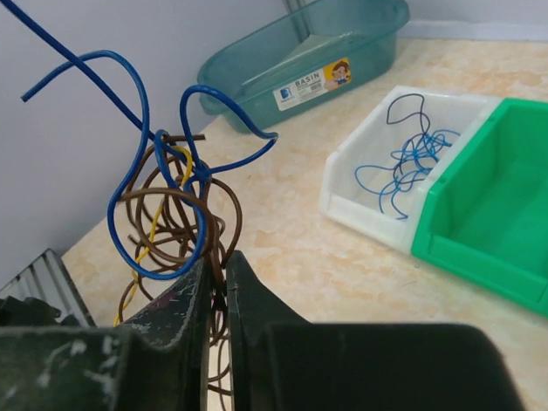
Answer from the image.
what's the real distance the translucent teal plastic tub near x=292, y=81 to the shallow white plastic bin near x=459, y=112 25.7cm.
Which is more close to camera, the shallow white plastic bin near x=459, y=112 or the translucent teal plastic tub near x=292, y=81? The shallow white plastic bin.
